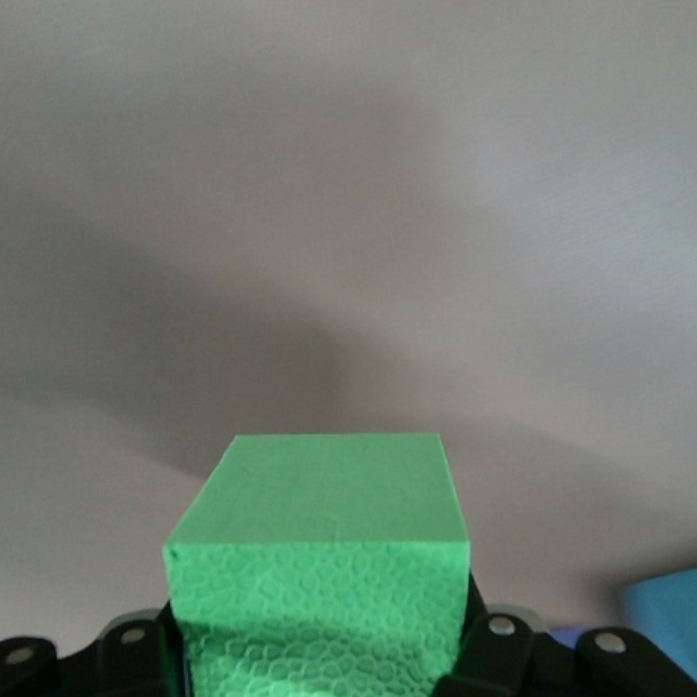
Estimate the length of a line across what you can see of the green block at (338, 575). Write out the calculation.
Real span ≈ 5.7 cm
Edge pixels: (167, 575), (467, 575)
Span in pixels = 467 - 167 = 300 px
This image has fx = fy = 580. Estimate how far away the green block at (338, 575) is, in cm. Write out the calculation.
Depth = focal length * real span / span in pixels = 580 * 5.7 / 300 = 11.0 cm
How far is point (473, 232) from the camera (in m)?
0.203
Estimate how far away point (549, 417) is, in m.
0.224
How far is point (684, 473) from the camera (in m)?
0.230
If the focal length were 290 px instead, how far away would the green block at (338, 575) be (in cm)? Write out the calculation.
Depth = focal length * real span / span in pixels = 290 * 5.7 / 300 = 5.5 cm
